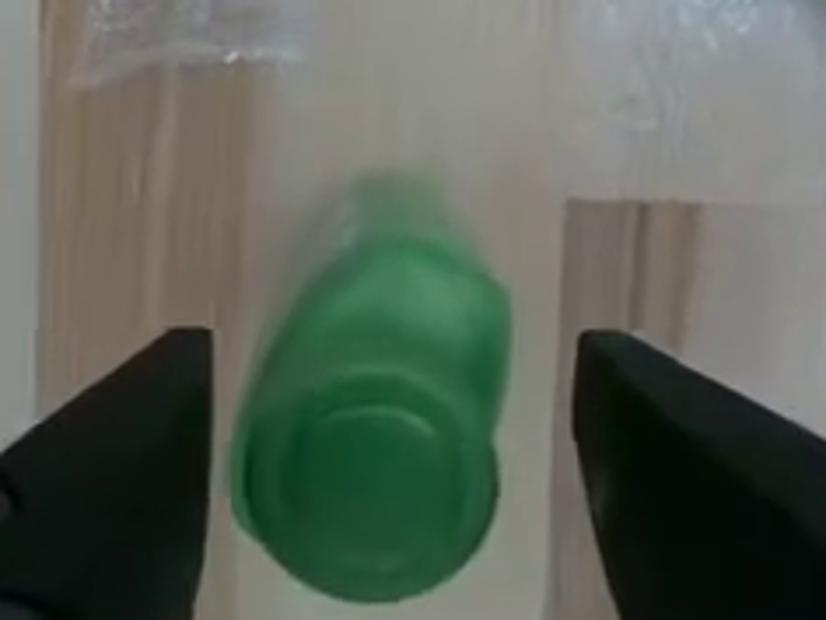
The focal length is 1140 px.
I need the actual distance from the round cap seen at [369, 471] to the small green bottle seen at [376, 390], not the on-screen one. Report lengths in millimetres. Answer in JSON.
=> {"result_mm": 7}
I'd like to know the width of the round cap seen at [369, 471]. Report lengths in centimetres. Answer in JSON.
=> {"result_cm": 1.9}
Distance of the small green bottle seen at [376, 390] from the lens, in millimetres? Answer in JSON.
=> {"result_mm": 93}
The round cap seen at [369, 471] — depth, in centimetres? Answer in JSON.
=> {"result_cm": 9.3}
